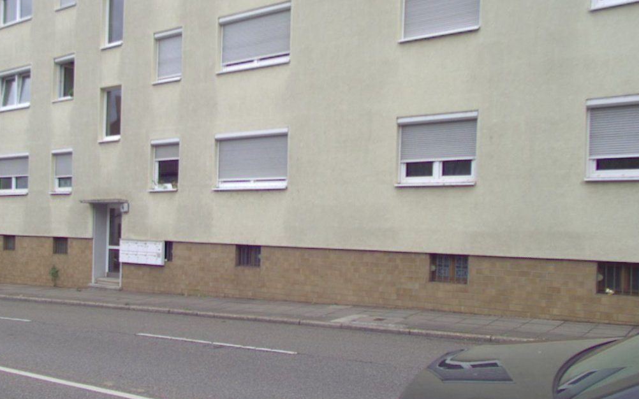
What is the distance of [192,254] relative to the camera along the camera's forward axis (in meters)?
16.3

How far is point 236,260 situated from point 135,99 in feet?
18.6

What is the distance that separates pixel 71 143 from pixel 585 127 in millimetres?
14190

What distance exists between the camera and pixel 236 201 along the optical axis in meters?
15.7

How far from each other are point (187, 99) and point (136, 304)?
544 centimetres

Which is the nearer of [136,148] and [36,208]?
[136,148]

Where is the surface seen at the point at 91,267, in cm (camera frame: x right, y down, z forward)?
(-687, 198, 1840)

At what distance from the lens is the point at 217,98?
16.1 m

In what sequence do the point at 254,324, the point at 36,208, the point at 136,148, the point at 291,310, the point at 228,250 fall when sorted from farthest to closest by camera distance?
1. the point at 36,208
2. the point at 136,148
3. the point at 228,250
4. the point at 291,310
5. the point at 254,324

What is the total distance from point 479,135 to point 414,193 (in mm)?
1628

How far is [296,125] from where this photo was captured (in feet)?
48.9

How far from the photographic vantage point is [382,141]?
1379cm

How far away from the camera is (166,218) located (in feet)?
55.3

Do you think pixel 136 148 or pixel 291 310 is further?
pixel 136 148

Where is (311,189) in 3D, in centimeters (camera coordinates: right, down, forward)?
(-20, -21, 1459)

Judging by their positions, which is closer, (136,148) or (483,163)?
(483,163)

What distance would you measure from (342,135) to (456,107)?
8.13 ft

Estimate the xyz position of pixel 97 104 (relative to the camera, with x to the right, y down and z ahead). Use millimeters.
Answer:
(-6628, -2801, 18488)

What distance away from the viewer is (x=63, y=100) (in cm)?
1965

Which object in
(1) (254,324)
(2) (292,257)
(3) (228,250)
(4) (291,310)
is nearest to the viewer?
(1) (254,324)

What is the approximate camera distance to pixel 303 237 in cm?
1461

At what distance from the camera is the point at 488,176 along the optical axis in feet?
41.6

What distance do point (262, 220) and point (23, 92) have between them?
11542 mm
